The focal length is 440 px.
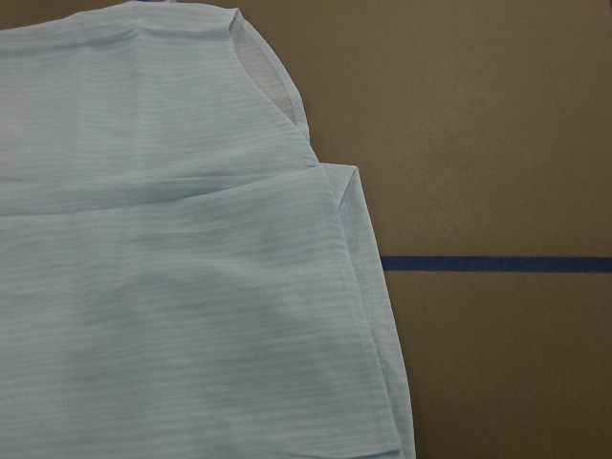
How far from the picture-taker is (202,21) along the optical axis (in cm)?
37.7

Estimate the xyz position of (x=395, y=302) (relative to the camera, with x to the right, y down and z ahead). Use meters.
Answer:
(0.054, 0.045, 0.269)

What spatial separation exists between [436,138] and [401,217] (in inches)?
2.70

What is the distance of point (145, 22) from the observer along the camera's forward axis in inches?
14.97

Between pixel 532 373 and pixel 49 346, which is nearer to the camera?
pixel 532 373

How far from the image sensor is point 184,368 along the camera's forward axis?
0.26m

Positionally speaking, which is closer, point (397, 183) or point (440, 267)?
point (440, 267)

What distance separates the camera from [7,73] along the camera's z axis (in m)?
0.37

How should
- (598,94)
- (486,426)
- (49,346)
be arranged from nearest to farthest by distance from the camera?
(486,426), (49,346), (598,94)

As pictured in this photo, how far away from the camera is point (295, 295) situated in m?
0.27

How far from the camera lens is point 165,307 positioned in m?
0.27

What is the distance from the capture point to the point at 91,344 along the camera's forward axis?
269 millimetres

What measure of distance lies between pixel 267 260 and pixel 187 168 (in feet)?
0.30

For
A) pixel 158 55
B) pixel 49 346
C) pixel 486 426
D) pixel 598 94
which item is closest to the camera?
pixel 486 426

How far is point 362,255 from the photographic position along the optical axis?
0.28 m

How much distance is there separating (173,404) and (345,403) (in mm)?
97

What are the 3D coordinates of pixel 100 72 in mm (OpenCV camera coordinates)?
(-170, -128, 363)

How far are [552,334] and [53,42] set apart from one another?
1.451ft

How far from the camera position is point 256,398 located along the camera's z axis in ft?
0.83

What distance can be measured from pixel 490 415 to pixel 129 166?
0.932 feet

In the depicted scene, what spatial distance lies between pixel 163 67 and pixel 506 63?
271 millimetres

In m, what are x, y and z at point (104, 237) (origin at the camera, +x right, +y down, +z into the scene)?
(-0.135, 0.006, 0.296)

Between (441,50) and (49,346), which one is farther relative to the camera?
(441,50)
